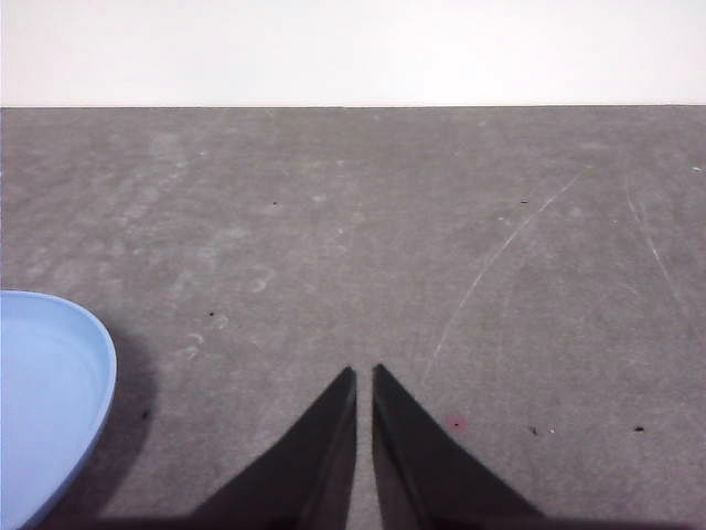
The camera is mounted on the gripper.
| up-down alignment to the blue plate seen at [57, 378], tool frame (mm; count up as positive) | -87 |
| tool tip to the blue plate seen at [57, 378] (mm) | 230 |
